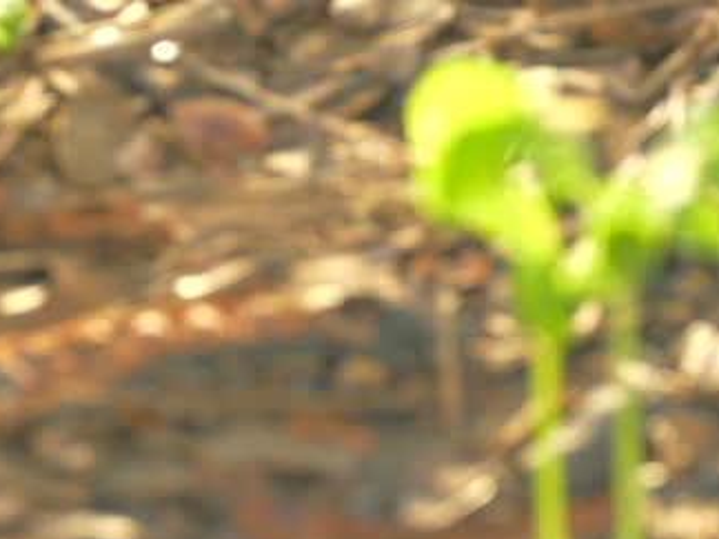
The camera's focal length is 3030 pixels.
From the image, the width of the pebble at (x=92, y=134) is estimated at 0.4 inches.
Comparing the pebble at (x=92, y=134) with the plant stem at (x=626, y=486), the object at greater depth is the pebble.
